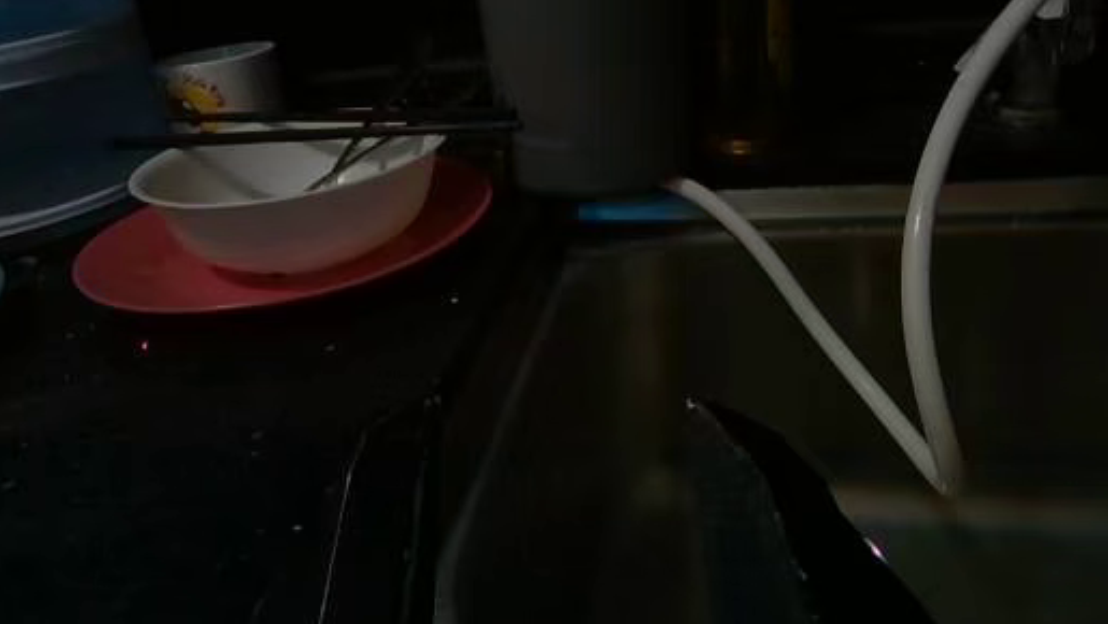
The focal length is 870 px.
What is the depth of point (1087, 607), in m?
0.476
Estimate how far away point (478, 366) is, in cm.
36.1
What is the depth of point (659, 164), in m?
0.492
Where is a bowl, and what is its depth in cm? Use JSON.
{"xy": [226, 186], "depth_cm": 49.0}
